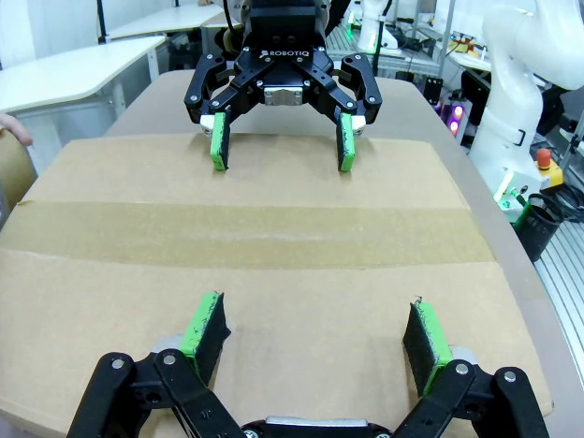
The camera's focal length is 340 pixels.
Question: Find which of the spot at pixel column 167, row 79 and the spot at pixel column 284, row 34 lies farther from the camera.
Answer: Measured from the camera, the farther of the spot at pixel column 167, row 79 and the spot at pixel column 284, row 34 is the spot at pixel column 167, row 79.

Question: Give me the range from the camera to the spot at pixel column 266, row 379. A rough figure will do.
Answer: Seen from the camera, the spot at pixel column 266, row 379 lies at a depth of 128 millimeters.

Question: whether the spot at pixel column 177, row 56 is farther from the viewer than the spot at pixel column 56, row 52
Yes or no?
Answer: yes

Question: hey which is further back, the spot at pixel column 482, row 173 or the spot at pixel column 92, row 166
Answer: Of the two, the spot at pixel column 482, row 173 and the spot at pixel column 92, row 166, the farther is the spot at pixel column 482, row 173.

